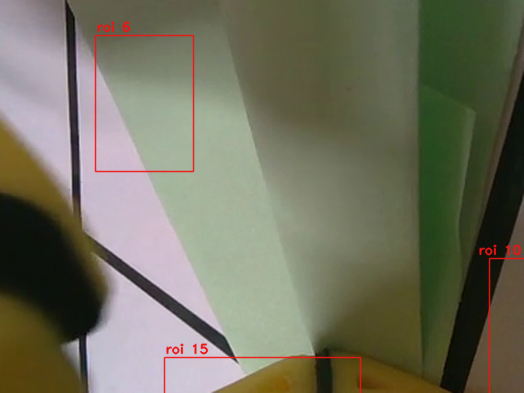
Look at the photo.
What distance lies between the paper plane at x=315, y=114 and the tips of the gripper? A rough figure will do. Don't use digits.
forty-five millimetres
